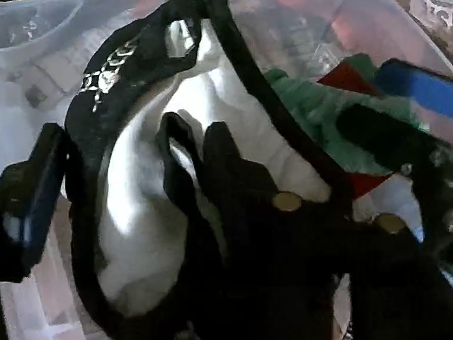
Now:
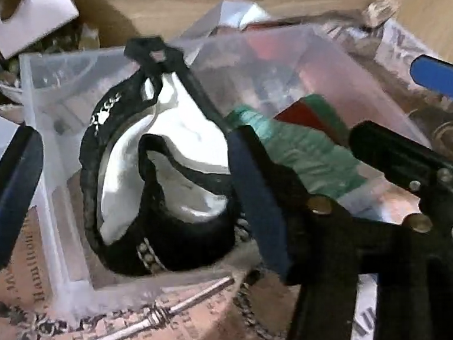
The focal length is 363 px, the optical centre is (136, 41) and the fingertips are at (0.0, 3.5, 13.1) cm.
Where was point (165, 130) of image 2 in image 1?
[186, 101]
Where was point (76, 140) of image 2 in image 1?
[57, 115]
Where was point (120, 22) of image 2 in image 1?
out of view
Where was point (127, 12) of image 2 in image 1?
out of view
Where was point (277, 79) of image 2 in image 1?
[309, 32]
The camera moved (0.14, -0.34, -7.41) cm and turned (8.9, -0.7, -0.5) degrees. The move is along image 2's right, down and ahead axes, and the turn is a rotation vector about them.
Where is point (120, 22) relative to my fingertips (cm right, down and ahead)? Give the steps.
Match in image 1: out of view, so can't triangulate
Depth ≈ 37.7 cm
Right of the camera = (x − centre x) × depth / focal length = (120 − 136) × 37.7 / 363 = -1.7 cm
Down from the camera = (y − centre y) × depth / focal length = (22 − 41) × 37.7 / 363 = -2.0 cm
From the fingertips = (right, down, depth) − fingertips = (-1.7, -2.0, 37.7) − (0.0, 3.5, 13.1) = (-1.7, -5.5, 24.6) cm
Would the fingertips close on that exact spot? no
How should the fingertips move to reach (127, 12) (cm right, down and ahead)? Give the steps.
Match in image 1: out of view, so can't triangulate
Depth ≈ 37.2 cm
Right of the camera = (x − centre x) × depth / focal length = (127 − 136) × 37.2 / 363 = -0.9 cm
Down from the camera = (y − centre y) × depth / focal length = (12 − 41) × 37.2 / 363 = -3.0 cm
From the fingertips = (right, down, depth) − fingertips = (-0.9, -3.0, 37.2) − (0.0, 3.5, 13.1) = (-0.9, -6.5, 24.1) cm
Would the fingertips close on that exact spot? no
